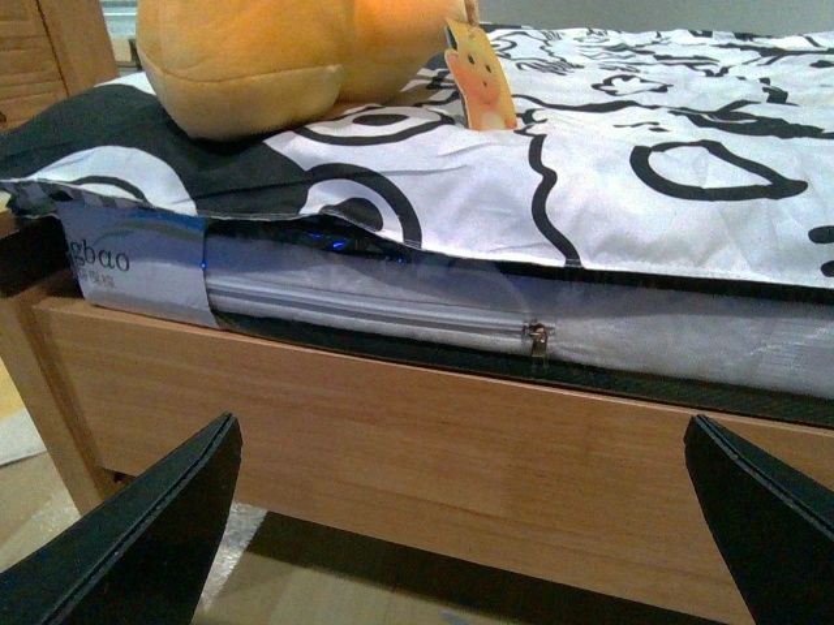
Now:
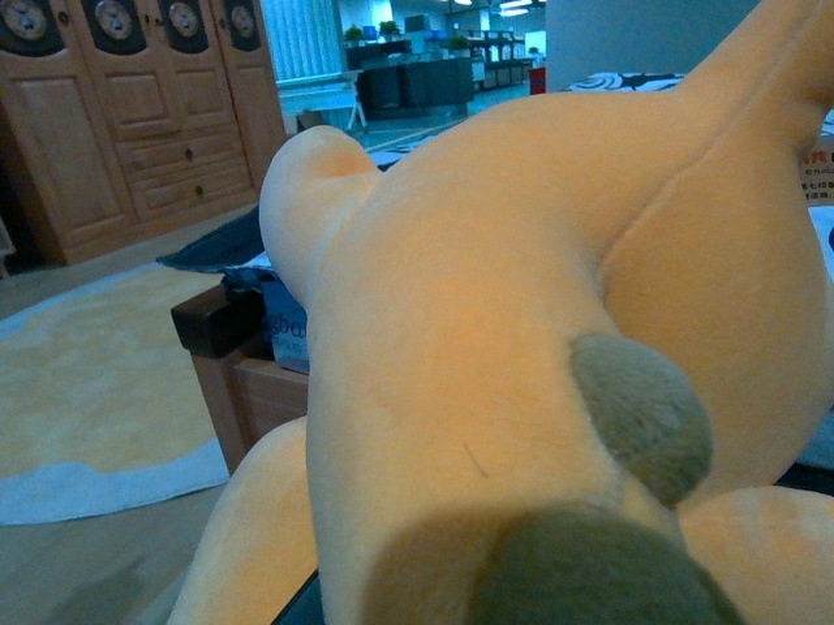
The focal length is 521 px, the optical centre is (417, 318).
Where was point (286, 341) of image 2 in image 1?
[94, 273]
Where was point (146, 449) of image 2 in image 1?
out of view
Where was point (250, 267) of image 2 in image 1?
[36, 181]
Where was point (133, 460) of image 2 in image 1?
out of view
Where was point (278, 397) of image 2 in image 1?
[91, 340]
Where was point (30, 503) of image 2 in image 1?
out of view
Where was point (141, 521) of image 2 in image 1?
out of view
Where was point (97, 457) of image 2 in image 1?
out of view
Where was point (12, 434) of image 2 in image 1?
out of view
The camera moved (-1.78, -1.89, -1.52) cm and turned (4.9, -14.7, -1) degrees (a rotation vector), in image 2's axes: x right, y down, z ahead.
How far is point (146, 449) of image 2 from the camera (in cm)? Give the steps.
Match in image 1: out of view, so can't triangulate
Estimated depth: about 103.2 cm
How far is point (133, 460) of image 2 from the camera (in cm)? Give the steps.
Match in image 1: out of view, so can't triangulate
Estimated depth: about 100.8 cm
